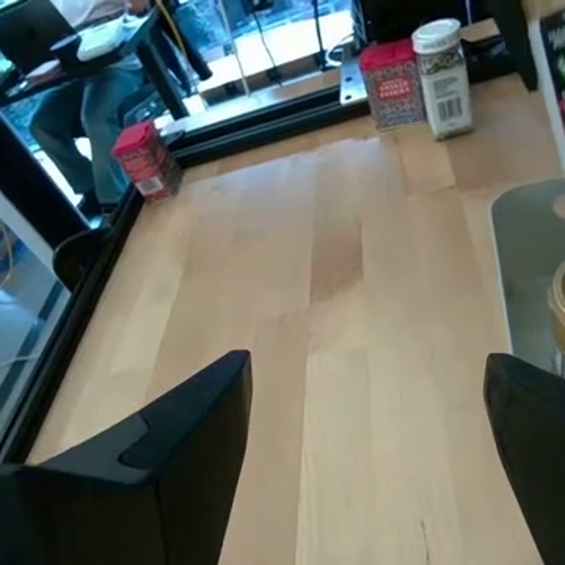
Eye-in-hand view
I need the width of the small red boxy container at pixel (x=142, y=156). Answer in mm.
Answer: 59mm
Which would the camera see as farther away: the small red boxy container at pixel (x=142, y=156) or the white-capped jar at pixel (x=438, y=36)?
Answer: the small red boxy container
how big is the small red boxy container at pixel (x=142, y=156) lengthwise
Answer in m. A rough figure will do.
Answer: 0.09m
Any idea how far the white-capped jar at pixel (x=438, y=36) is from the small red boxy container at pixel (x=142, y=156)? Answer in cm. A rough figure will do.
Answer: 36cm
